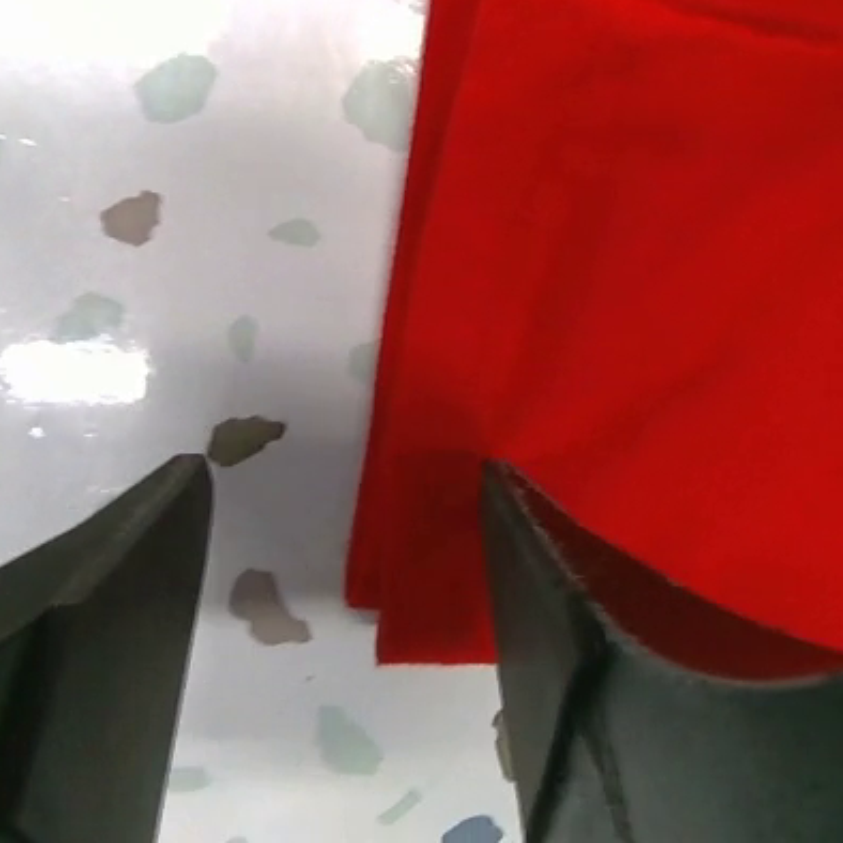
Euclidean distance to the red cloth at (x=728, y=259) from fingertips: 78 mm.
